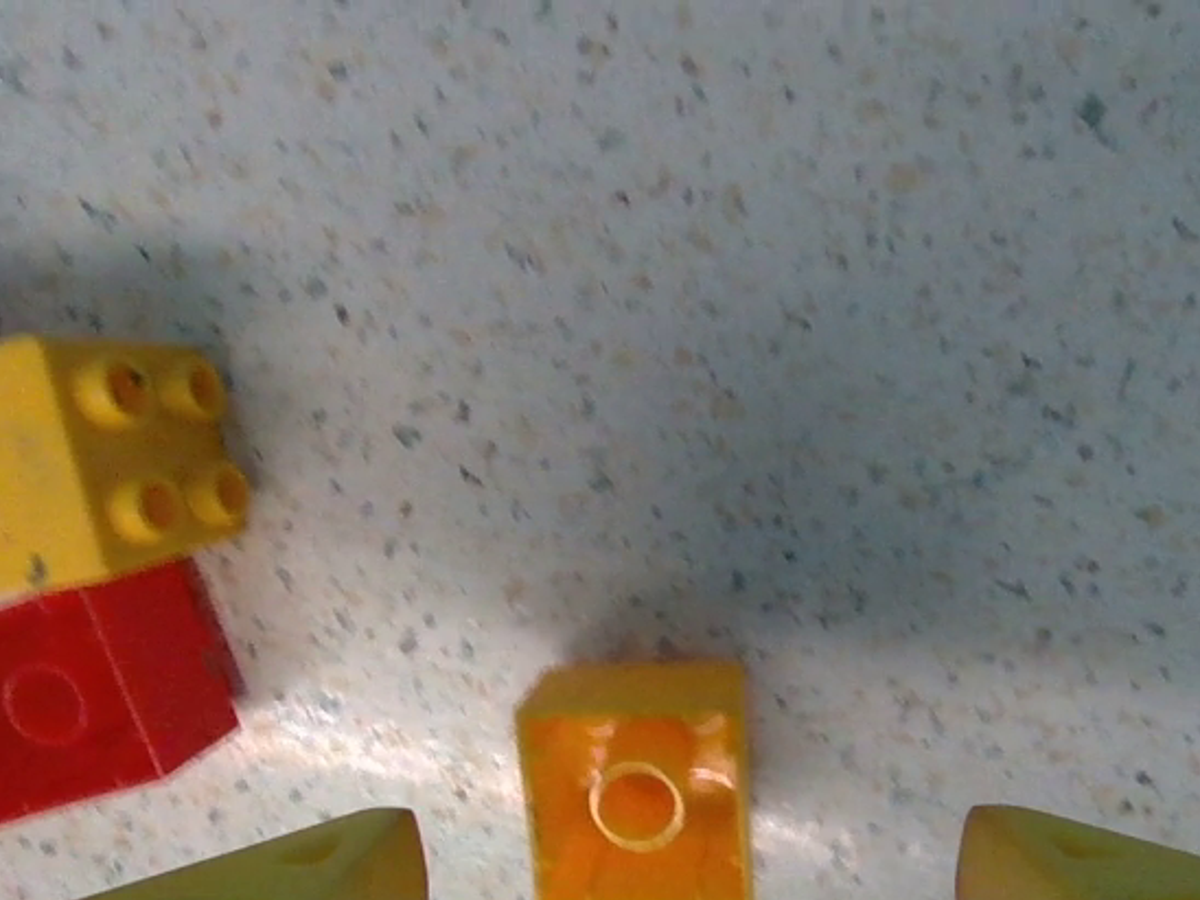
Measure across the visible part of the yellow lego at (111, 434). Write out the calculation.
Actual size ≈ 3.2 cm
Edges: (111, 340), (111, 577)
Size in the image = 577 - 340 = 237 px
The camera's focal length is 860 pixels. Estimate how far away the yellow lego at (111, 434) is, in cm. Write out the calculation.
Distance = focal length * actual size / size in the image = 860 * 3.2 / 237 = 11.6 cm
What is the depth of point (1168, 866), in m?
0.074
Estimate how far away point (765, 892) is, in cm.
14.2
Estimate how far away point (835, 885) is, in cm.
14.1
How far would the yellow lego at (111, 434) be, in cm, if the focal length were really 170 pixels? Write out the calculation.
Distance = focal length * actual size / size in the image = 170 * 3.2 / 237 = 2.3 cm
